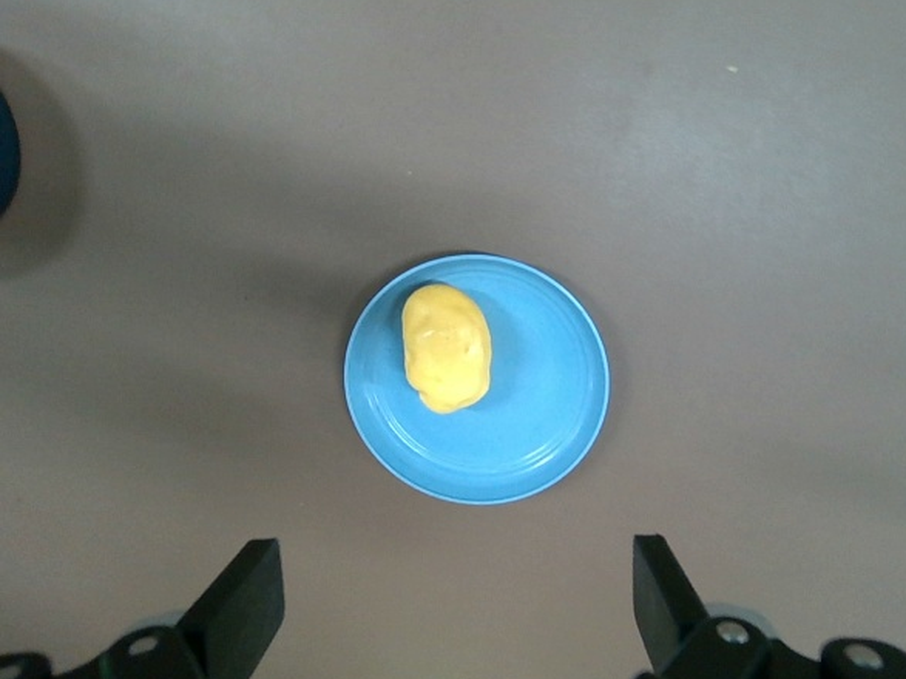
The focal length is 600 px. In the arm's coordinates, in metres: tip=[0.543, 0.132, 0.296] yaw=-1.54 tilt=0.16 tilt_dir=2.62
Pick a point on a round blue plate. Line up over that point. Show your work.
Round blue plate: pixel (499, 451)
Spot straight below the gripper: (512, 313)
Offset right in the image ≈ -0.011 m
Offset up in the image ≈ -0.112 m
Image right, in the arm's axes = (cos(yaw), sin(yaw)) = (cos(-1.54), sin(-1.54)) = (0.031, -1.000)
Image up, in the arm's axes = (-sin(yaw), cos(yaw)) = (1.000, 0.031)
Move = offset right · image right + offset up · image up = -0.011 · (0.031, -1.000) + (-0.112) · (1.000, 0.031) = (-0.112, 0.008) m
New position = tip + move = (0.543, 0.132) + (-0.112, 0.008) = (0.431, 0.140) m
Length of the move = √((-0.112)² + 0.008²) = 0.112 m
Already lined up (within 0.02 m)? 0.112 ≥ 0.02, so no
